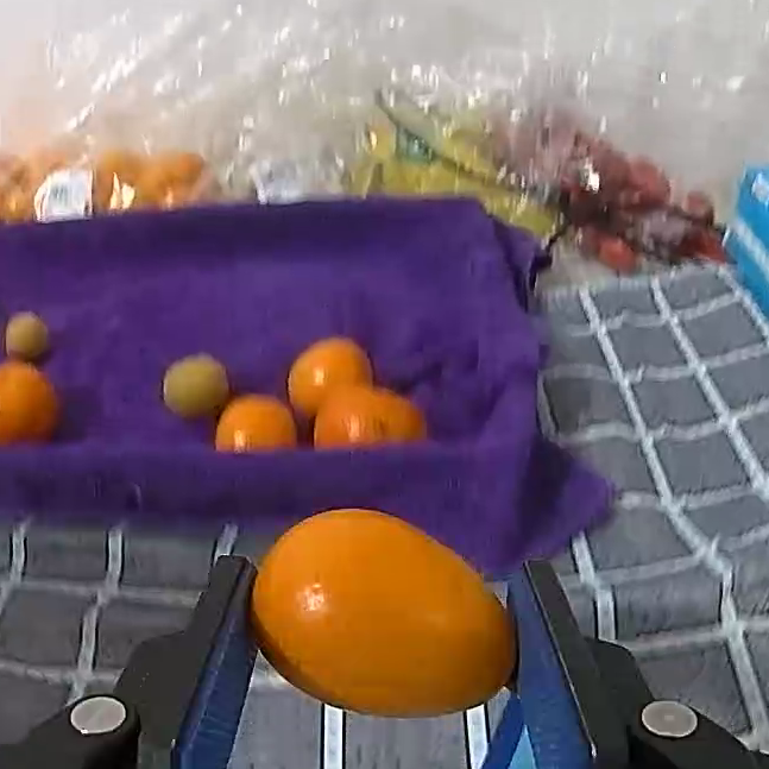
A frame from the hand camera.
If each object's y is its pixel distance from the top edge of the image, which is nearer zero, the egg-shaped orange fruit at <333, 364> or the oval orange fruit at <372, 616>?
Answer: the egg-shaped orange fruit
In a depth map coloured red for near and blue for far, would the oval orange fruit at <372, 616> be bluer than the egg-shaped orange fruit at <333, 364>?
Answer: no
